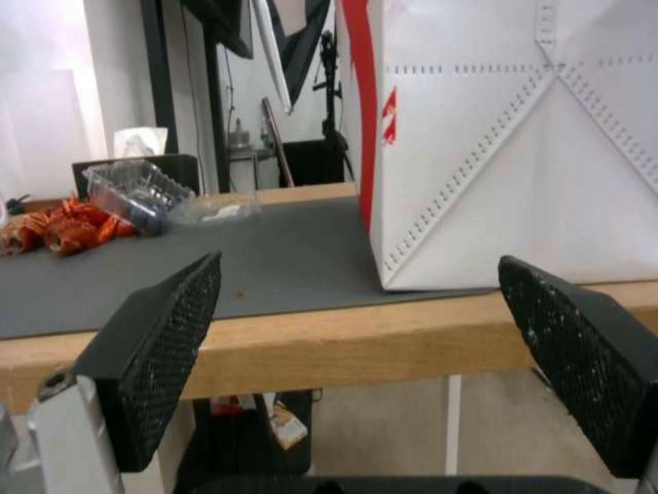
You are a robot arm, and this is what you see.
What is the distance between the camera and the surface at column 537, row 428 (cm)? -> Looks like 129.4 centimetres.
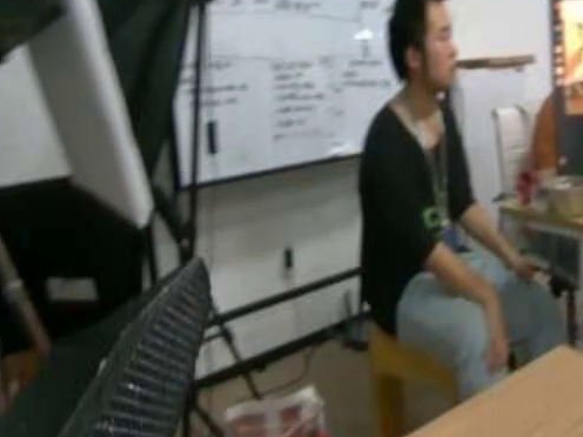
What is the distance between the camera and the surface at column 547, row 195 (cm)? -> Looks like 147.2 centimetres.
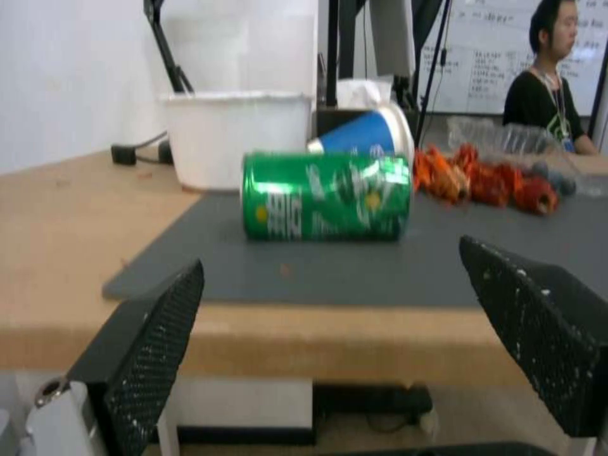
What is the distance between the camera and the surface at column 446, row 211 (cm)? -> Looks like 35.3 centimetres.
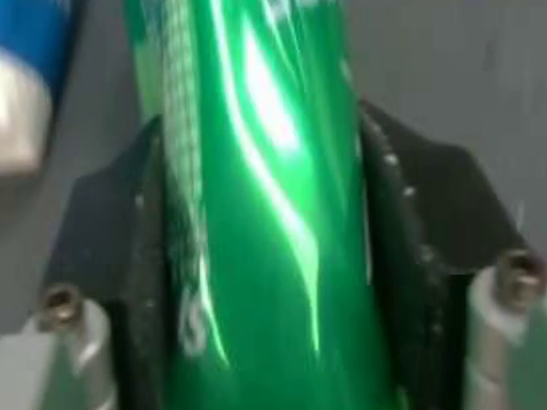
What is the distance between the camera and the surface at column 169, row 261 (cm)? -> Looks like 10.4 centimetres.
